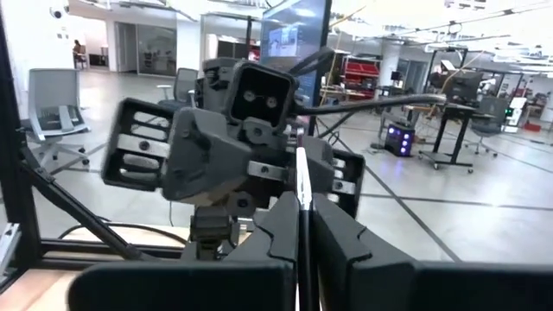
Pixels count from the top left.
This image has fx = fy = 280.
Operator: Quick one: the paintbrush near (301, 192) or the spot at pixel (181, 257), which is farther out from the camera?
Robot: the spot at pixel (181, 257)
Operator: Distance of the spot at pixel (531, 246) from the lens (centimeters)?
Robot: 252.4 centimeters
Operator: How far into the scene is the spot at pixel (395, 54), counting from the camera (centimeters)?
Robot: 561.4 centimeters
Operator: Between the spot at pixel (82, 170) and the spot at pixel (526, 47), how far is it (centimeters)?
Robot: 705.3 centimeters
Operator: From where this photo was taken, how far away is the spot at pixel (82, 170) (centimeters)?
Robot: 290.4 centimeters
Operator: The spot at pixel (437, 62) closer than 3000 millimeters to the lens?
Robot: no
